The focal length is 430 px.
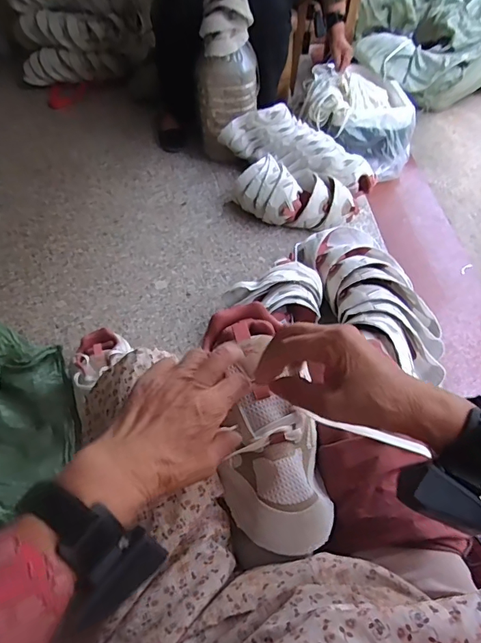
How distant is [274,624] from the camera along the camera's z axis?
27.7 centimetres

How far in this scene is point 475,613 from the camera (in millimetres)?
232

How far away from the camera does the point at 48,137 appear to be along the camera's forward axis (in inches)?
63.73

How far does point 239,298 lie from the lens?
0.995m

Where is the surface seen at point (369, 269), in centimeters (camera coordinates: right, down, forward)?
(29.6, -12.0, 99.8)

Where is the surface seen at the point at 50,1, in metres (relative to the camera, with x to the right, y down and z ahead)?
(-0.742, -1.251, 1.702)

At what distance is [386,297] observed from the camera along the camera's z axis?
0.954m

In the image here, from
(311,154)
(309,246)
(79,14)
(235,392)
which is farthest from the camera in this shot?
(79,14)

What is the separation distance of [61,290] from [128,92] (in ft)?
3.827

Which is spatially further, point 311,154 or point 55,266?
point 311,154

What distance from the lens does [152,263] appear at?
120.2 cm

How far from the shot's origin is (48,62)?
1828 millimetres

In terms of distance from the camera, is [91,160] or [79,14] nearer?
[91,160]

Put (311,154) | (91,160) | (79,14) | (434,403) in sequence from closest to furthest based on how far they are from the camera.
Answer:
(434,403) → (311,154) → (91,160) → (79,14)

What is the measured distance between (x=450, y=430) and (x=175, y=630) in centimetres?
24.7

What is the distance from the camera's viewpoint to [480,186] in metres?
1.572

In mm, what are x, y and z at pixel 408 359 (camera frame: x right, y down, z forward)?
(346, 78, 890)

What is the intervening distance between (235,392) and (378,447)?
16.6 cm

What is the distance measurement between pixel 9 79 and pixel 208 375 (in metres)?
2.325

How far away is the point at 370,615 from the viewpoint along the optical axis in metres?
0.241

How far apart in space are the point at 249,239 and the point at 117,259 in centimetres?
38.5

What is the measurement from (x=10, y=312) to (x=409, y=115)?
54.71 inches

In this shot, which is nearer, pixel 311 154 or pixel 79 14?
pixel 311 154
